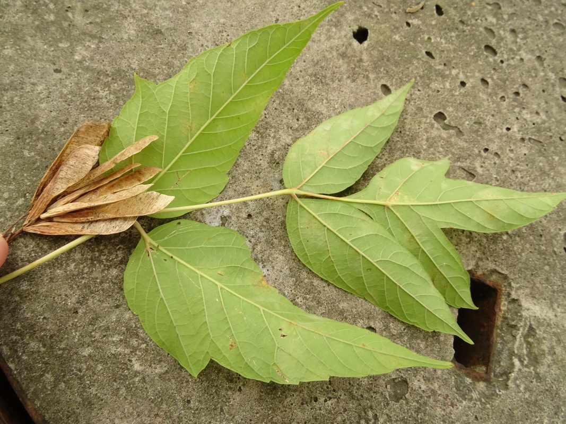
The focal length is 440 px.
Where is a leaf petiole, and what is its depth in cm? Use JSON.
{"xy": [229, 201], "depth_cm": 14.7}
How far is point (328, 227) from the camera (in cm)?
14.8
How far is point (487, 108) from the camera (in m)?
0.174
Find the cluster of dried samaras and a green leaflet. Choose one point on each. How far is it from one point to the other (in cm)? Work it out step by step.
Cluster of dried samaras: pixel (93, 188), depth ≈ 13.2 cm
Green leaflet: pixel (242, 314), depth ≈ 13.2 cm
Difference across the image ≈ 5.8 cm
Depth difference = 13.2 − 13.2 = 0.0 cm
Total distance = √(difference across the image² + depth difference²) = √(5.8² + 0.0²) = 5.8 cm
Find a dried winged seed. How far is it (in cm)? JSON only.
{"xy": [121, 209], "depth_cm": 13.0}
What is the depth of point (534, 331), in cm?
16.4
